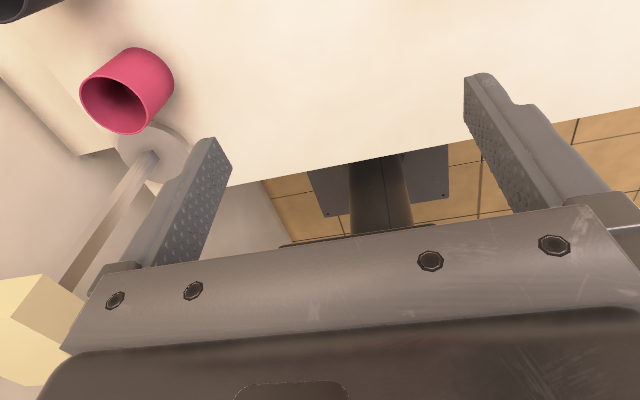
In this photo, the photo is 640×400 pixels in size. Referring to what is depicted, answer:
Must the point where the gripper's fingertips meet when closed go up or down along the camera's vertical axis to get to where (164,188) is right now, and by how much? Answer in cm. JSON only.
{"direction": "down", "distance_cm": 2.8}

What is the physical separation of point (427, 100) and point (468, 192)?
1199mm

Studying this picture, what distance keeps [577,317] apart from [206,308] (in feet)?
0.212

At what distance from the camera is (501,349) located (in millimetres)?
48

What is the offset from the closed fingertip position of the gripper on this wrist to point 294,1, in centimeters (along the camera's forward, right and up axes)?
(24.8, -3.7, 20.7)

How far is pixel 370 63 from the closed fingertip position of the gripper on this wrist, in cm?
33.7

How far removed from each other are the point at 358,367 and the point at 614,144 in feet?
5.786

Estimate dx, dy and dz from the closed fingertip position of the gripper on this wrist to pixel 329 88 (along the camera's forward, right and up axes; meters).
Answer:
(0.322, 0.007, 0.126)

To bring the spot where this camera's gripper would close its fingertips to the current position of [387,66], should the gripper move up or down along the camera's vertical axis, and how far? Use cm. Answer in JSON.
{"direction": "up", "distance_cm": 14.8}

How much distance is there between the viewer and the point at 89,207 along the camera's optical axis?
0.665 m

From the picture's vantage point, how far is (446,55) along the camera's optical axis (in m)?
0.434

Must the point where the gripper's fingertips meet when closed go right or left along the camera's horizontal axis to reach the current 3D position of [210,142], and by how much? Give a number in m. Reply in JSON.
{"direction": "left", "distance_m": 0.057}

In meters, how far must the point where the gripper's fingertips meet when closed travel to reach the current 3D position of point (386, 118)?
0.374

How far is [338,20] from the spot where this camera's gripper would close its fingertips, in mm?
323

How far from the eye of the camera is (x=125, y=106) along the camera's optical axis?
46.7cm

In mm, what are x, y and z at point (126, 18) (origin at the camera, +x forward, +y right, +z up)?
(420, -246, 231)

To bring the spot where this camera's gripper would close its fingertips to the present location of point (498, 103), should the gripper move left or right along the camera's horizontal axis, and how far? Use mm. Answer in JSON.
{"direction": "right", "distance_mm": 54}

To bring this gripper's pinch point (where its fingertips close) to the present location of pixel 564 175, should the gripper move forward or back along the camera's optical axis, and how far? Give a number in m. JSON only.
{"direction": "back", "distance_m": 0.068}

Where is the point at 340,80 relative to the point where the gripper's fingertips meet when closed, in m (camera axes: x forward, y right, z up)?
(0.313, 0.022, 0.135)

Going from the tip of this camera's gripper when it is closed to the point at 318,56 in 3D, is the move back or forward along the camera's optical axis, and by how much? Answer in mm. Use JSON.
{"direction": "forward", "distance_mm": 292}
